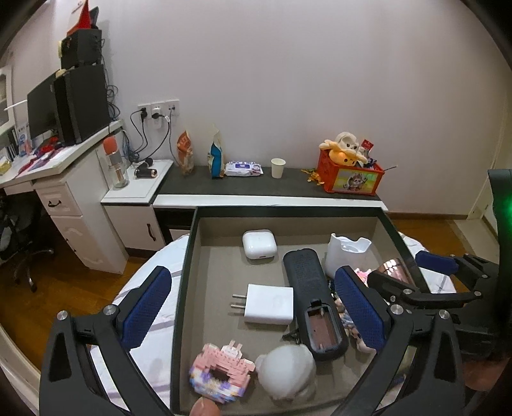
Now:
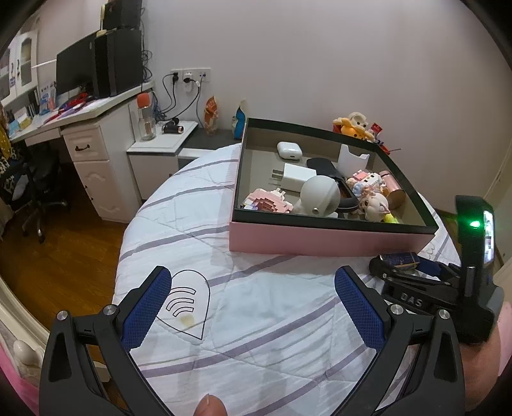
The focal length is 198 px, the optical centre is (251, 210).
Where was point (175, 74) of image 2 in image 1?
[143, 109]
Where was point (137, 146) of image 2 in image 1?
[110, 196]
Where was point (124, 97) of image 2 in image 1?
[89, 144]
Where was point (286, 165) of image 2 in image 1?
[250, 288]
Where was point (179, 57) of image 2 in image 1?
[145, 90]
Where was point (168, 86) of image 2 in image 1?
[137, 124]
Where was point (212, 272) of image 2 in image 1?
out of view
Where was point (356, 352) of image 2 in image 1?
out of view
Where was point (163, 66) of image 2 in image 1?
[129, 101]
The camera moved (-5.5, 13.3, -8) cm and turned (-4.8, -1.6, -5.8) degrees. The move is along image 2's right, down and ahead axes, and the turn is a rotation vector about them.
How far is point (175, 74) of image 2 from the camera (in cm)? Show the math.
Same point in image 1: (143, 109)
Lens distortion: too large to triangulate
Estimated depth ≈ 89.8 cm
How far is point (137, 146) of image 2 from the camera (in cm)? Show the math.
Same point in image 1: (110, 196)
Lens distortion: too large to triangulate
Estimated depth ≈ 88.6 cm
